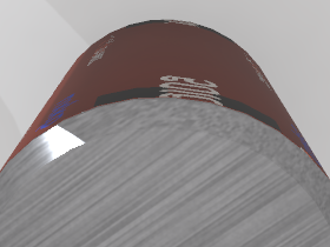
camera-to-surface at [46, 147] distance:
11.8 cm.
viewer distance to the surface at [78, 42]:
22.2 cm.
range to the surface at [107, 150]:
11.6 cm.
